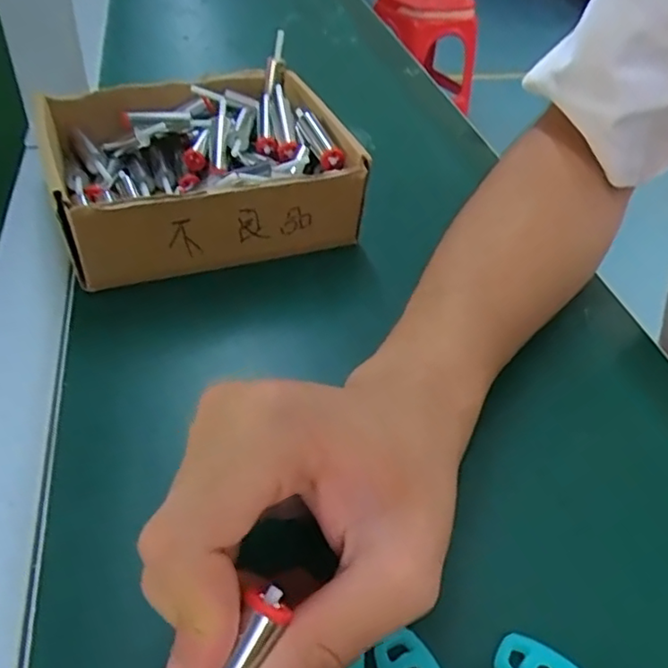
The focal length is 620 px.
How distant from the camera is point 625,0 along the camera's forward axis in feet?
0.917

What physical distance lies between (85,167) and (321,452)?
0.949ft

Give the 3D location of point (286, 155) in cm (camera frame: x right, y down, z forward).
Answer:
(-2.8, -10.8, 37.3)

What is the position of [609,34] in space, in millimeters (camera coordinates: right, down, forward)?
(128, -139, 287)

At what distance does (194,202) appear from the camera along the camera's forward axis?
30.6 cm

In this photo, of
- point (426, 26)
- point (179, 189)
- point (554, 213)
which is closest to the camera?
point (554, 213)

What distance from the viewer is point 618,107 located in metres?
0.295

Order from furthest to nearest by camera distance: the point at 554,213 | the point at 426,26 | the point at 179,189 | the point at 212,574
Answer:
the point at 426,26 → the point at 179,189 → the point at 554,213 → the point at 212,574

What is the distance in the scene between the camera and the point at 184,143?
1.381ft

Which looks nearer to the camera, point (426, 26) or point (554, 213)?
point (554, 213)

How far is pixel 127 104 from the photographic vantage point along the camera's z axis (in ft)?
1.308

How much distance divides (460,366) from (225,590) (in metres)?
0.123

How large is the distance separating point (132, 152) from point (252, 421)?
0.292 metres

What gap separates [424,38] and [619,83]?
1.856 m

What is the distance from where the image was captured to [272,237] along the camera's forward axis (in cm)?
34.4

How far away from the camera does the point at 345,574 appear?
173 millimetres

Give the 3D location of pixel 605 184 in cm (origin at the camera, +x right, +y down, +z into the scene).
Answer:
(14.5, -7.9, 33.0)

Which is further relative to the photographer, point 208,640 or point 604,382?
point 604,382

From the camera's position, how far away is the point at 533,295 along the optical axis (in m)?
0.293

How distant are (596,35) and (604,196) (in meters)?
0.080

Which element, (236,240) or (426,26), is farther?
(426,26)

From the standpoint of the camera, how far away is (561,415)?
317mm

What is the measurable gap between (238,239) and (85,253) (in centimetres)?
7.8
